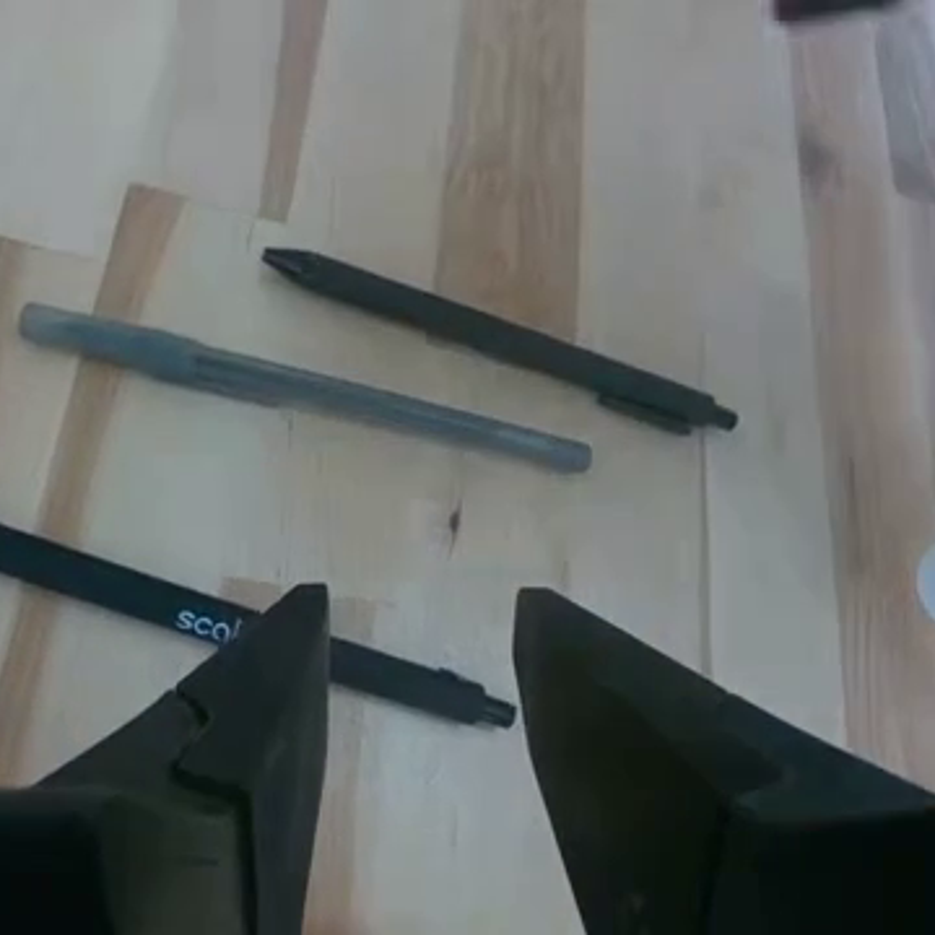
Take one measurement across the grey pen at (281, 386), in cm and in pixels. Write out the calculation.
Physical size ~ 15.0 cm
Edges: (23, 318), (585, 467)
Size in pixels = sqrt((585 - 23)**2 + (467 - 318)**2) = 581 px
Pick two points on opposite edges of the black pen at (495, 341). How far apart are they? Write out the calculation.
Physical size ~ 14.3 cm
Edges: (262, 255), (728, 427)
Size in pixels = sqrt((728 - 262)**2 + (427 - 255)**2) = 497 px
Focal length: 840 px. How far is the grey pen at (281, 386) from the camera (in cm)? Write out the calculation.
Distance = focal length * physical size / size in pixels = 840 * 15.0 / 581 = 21.7 cm
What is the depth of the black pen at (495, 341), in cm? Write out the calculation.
Distance = focal length * physical size / size in pixels = 840 * 14.3 / 497 = 24.2 cm
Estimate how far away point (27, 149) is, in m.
0.219
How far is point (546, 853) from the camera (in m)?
0.198
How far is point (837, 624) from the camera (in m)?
0.242
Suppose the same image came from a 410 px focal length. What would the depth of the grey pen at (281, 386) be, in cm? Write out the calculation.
Distance = focal length * physical size / size in pixels = 410 * 15.0 / 581 = 10.6 cm
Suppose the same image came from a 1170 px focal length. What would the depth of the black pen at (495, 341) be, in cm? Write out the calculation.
Distance = focal length * physical size / size in pixels = 1170 * 14.3 / 497 = 33.7 cm
